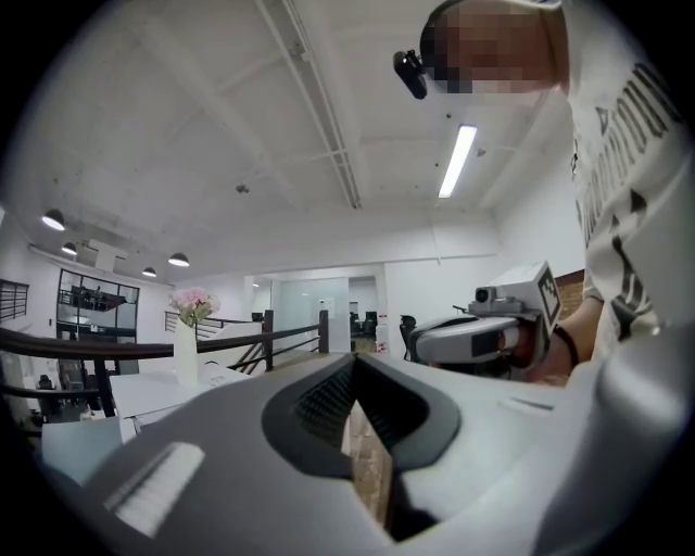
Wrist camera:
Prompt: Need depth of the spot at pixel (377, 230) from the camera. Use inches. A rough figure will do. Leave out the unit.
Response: 127

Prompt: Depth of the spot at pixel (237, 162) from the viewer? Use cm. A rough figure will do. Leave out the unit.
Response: 215

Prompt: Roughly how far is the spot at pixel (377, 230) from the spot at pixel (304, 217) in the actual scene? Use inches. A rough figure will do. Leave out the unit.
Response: 68

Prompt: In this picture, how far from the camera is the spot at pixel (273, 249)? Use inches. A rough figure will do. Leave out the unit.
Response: 144

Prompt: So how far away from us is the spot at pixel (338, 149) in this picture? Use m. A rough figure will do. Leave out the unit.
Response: 2.01

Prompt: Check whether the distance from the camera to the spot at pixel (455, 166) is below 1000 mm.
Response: no

